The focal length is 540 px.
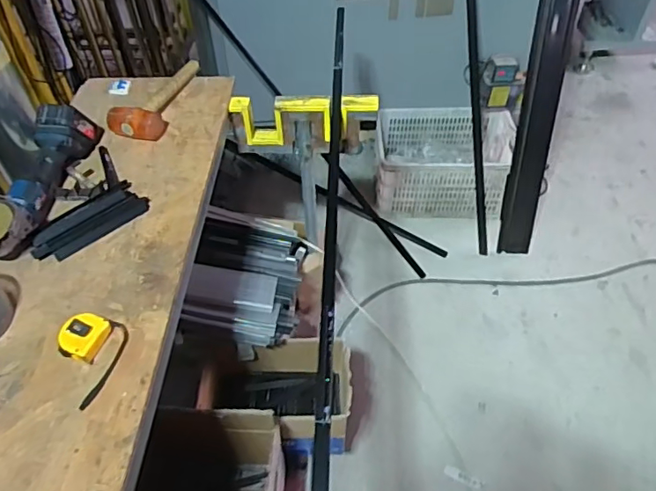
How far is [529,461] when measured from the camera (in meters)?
1.555

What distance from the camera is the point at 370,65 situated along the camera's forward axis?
2046 millimetres

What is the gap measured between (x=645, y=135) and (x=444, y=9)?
3.961ft

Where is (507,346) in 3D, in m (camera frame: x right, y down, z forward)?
(0.572, 0.320, 1.792)

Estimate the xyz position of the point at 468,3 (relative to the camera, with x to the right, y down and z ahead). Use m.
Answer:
(0.465, -0.812, 1.797)

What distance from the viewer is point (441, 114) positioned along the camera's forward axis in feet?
7.232

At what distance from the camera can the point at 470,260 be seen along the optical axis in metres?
2.041

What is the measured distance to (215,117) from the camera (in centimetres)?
113.8

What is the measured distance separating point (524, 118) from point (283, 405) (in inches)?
47.74

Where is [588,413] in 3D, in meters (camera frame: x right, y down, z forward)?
(0.758, 0.488, 1.663)

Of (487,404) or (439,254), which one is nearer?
(487,404)

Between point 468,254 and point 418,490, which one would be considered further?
point 468,254

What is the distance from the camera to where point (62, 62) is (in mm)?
1417

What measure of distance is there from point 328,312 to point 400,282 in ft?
3.862

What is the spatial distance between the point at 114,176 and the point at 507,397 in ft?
4.220

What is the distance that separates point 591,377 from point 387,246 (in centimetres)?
76.1

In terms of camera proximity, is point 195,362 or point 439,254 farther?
point 439,254

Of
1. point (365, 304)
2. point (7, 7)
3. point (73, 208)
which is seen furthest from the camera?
point (365, 304)

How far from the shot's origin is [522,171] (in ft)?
6.260

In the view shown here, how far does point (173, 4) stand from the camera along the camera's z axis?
8.378 feet

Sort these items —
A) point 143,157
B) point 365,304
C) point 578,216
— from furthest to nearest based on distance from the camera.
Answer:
point 578,216 → point 365,304 → point 143,157

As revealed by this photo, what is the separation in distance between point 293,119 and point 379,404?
0.935 m

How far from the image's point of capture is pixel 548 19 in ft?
5.432
